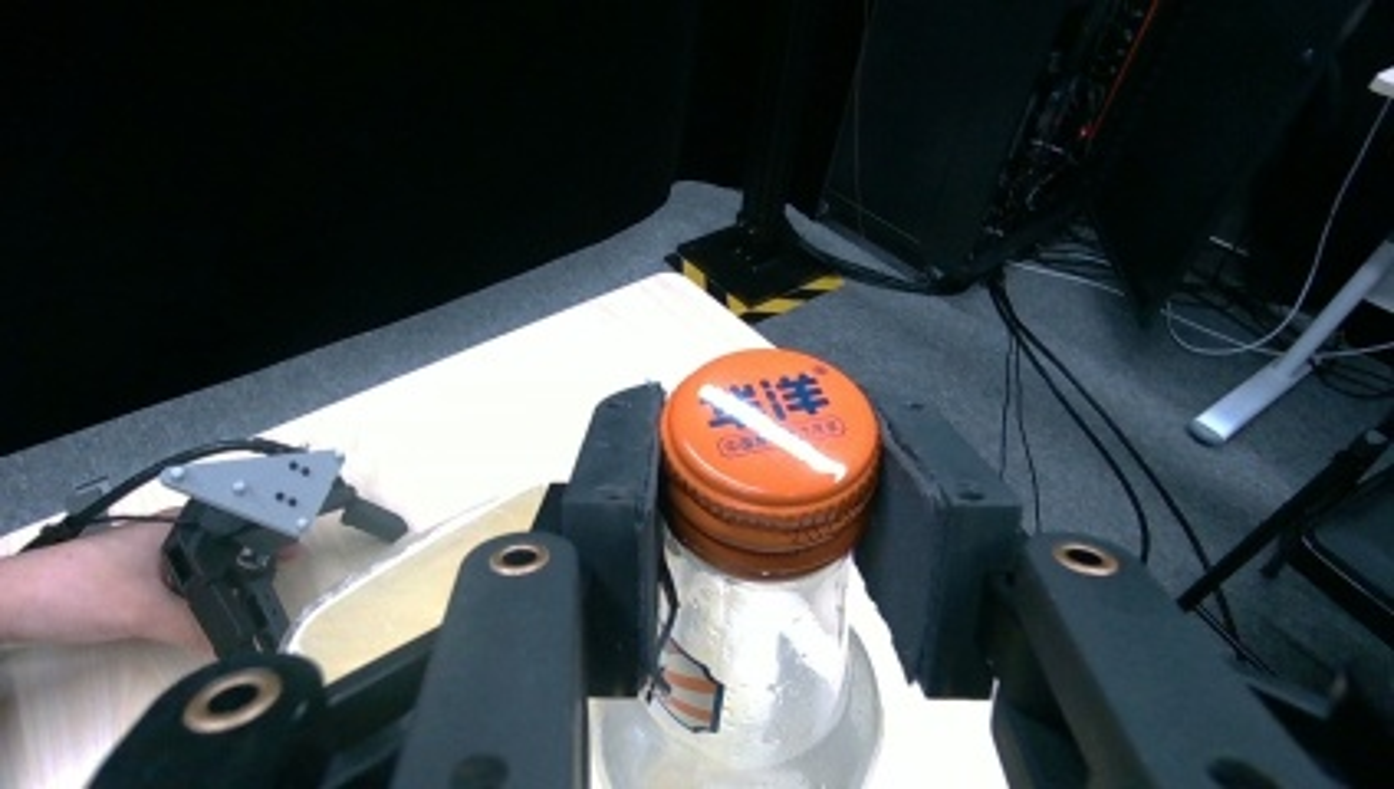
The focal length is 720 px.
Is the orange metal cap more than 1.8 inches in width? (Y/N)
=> N
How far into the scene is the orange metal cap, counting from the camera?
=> 3.4 inches
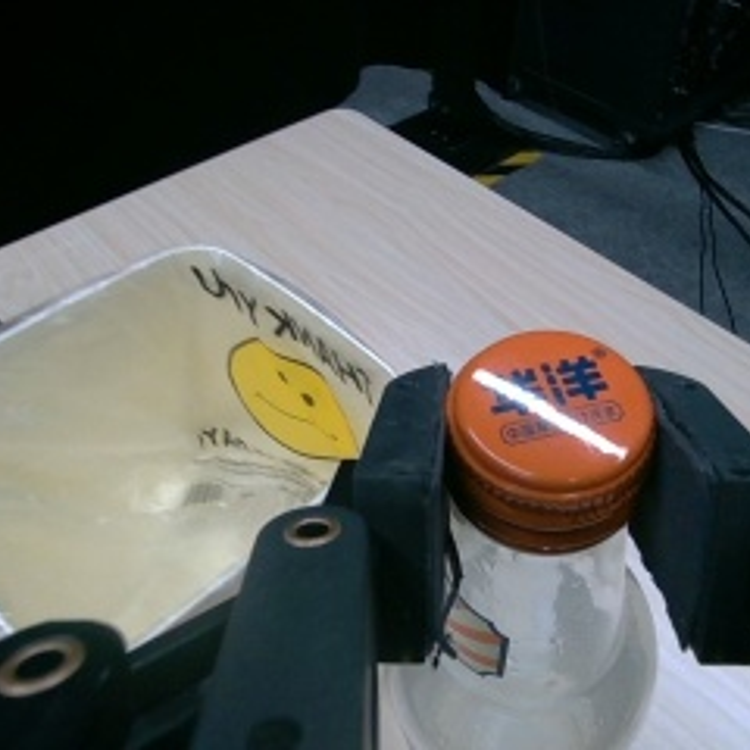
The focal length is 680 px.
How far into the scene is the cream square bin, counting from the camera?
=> 12.5 inches
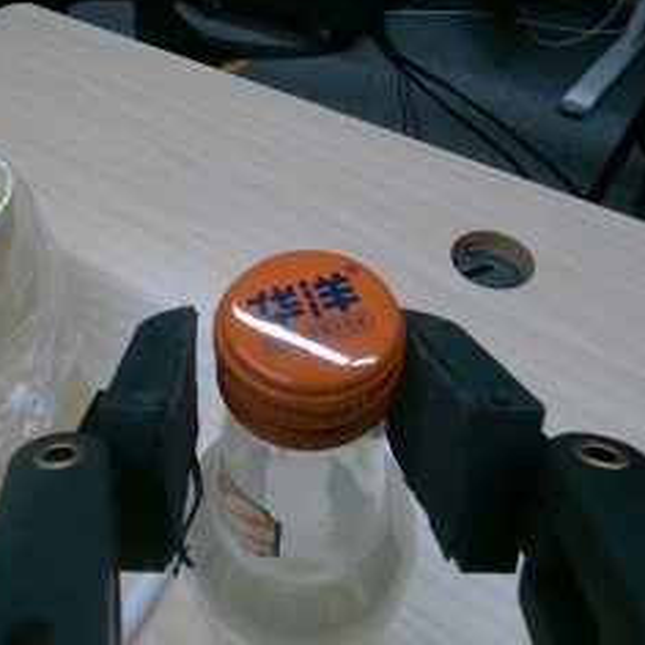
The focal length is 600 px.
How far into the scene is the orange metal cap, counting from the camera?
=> 3.5 inches
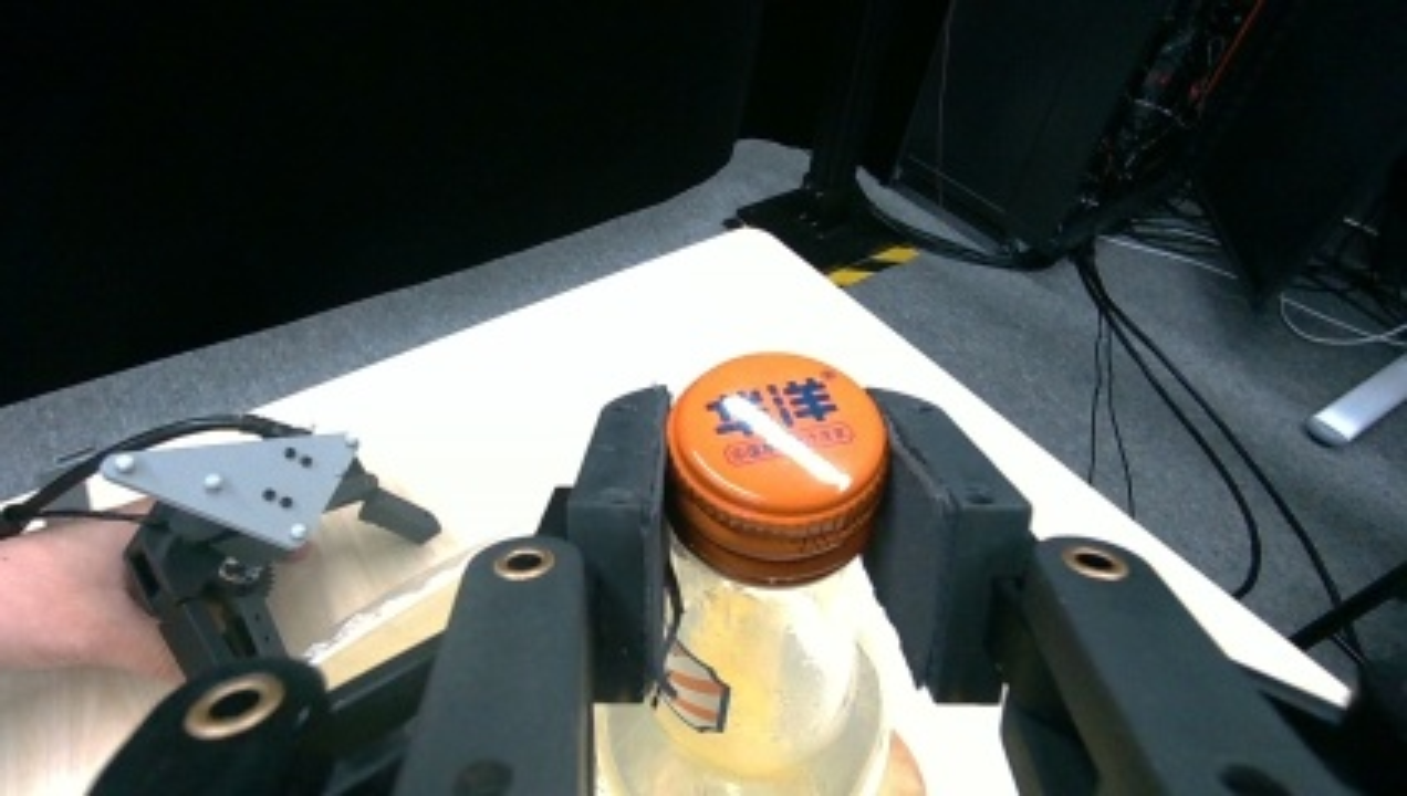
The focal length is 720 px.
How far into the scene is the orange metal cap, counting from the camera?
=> 3.4 inches
